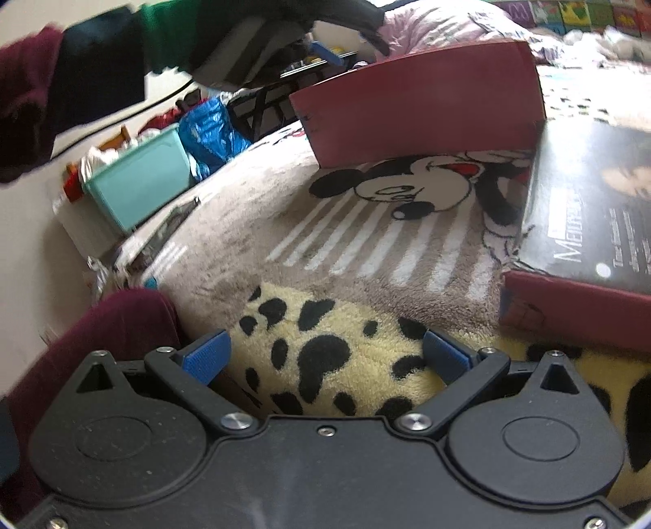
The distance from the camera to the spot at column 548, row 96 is 34.2 centimetres.
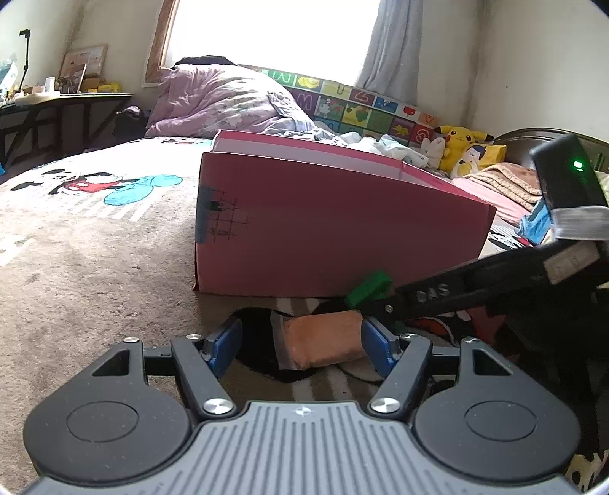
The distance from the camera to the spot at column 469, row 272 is 11.4 centimetres.
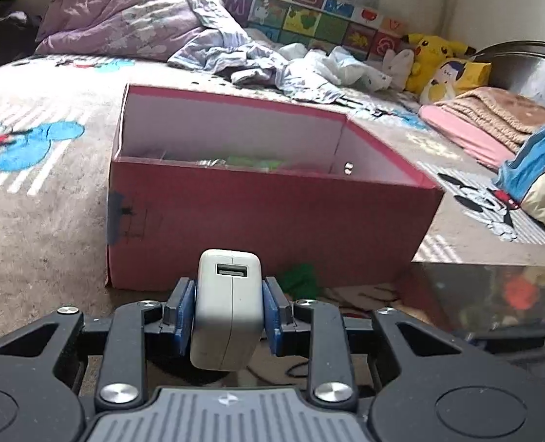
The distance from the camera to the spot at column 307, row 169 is 47.8 centimetres.
